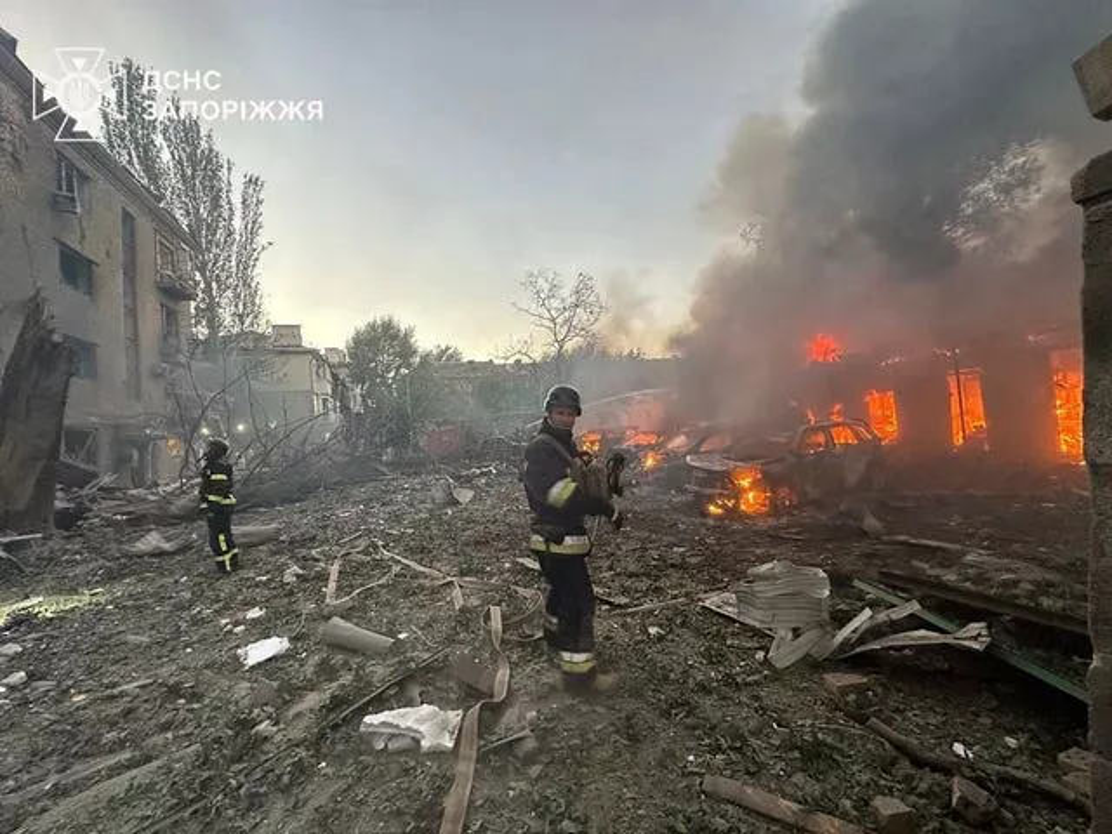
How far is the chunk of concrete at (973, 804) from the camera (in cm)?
227.1
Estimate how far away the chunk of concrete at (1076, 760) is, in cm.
255.9
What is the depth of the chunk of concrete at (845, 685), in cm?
330.7
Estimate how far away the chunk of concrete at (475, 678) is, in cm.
343.4
